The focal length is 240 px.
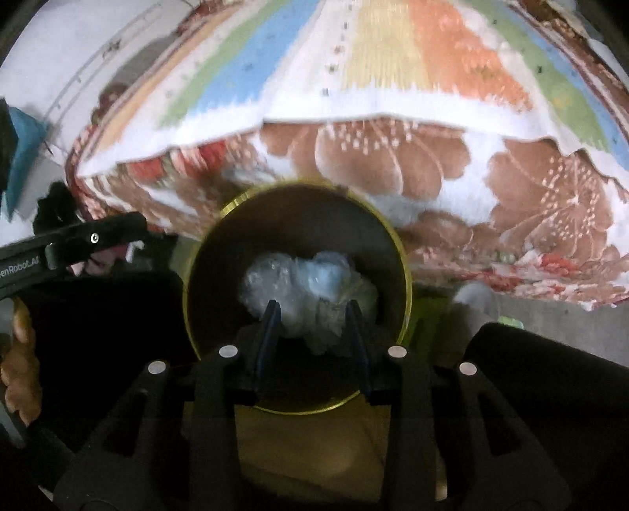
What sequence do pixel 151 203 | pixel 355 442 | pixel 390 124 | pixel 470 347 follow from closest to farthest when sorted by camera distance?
pixel 390 124
pixel 355 442
pixel 470 347
pixel 151 203

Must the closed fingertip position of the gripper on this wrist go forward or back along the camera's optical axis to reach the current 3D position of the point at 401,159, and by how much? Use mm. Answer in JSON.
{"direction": "forward", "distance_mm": 71}

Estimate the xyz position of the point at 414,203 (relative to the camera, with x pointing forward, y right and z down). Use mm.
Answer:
(229, 105, -46)

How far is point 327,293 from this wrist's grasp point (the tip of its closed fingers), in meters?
0.276

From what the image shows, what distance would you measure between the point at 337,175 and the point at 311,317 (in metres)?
0.251

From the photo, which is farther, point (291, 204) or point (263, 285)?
point (263, 285)

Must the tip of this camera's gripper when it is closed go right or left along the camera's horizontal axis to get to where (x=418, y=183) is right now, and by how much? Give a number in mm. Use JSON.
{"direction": "right", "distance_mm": 100}

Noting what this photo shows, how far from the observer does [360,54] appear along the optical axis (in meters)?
0.232

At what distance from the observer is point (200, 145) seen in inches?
10.46

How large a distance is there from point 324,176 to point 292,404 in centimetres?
23.7

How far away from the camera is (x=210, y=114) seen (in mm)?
264

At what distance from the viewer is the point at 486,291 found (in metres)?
0.362

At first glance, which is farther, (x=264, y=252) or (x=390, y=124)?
(x=264, y=252)

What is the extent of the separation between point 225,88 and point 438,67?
28.7 cm

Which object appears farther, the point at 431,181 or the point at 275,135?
the point at 275,135

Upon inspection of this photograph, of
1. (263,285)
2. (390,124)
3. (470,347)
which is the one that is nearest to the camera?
(390,124)

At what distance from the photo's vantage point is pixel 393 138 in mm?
194

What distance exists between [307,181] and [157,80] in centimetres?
57.4

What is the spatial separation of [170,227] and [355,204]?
56.4cm

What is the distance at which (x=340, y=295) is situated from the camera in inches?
15.80

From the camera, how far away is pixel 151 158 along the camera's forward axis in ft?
0.995

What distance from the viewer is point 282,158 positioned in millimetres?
243

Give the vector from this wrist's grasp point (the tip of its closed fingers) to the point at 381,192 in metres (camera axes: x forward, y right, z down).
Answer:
(0.106, 0.070, -0.093)

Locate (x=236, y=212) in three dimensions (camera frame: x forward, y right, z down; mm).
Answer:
(284, -93, -44)

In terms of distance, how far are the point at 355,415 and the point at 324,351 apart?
6.61 inches

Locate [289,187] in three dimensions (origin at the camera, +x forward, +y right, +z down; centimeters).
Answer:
(26.4, -2.5, -6.8)

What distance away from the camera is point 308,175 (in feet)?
0.826
